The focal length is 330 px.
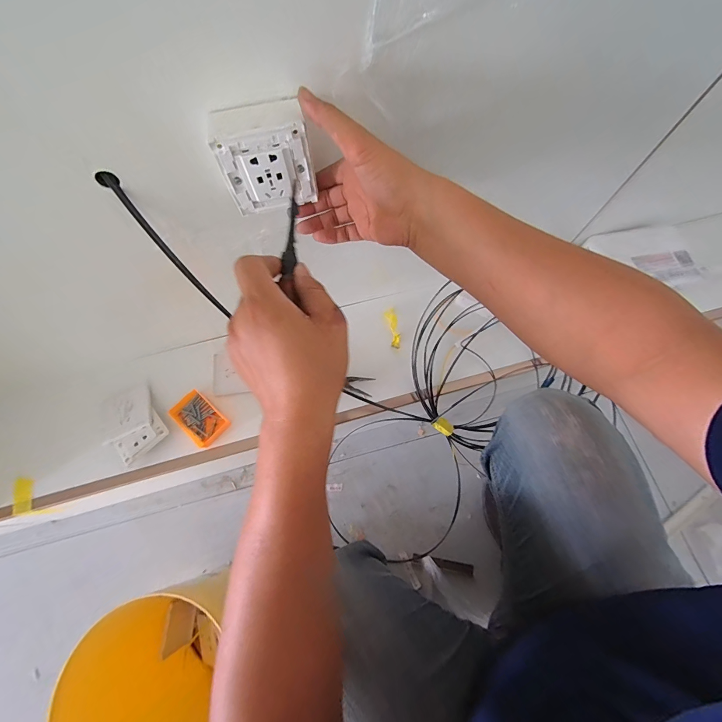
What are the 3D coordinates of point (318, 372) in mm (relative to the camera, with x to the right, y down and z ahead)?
(-30, 8, 238)

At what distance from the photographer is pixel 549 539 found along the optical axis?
38.9 centimetres

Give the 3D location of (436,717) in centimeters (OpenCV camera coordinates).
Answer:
(7.1, 33.6, 31.5)

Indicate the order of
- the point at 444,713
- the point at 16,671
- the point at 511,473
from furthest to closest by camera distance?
the point at 16,671 > the point at 511,473 > the point at 444,713

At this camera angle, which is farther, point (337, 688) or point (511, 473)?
point (511, 473)

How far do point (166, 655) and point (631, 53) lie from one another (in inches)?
49.22

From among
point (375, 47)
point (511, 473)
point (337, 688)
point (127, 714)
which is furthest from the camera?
point (127, 714)

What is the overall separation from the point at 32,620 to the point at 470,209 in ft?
3.523

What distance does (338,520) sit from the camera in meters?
0.715

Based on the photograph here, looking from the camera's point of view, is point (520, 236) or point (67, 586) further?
point (67, 586)

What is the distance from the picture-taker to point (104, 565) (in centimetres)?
71.7

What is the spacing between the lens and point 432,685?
32.8cm

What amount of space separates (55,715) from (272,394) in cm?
52.7

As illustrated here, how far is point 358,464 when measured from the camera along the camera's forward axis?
0.758m

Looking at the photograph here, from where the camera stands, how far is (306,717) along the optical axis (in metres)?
0.215

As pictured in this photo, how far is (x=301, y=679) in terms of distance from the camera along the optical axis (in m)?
0.220

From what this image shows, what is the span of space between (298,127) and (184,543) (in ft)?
2.658

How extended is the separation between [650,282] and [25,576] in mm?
1152

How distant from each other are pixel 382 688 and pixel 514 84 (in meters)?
1.014

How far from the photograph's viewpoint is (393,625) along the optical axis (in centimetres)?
33.6

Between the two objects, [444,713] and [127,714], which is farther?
[127,714]

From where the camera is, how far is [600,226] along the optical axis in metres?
0.738

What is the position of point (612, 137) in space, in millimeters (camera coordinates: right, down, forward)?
(484, -429, 642)
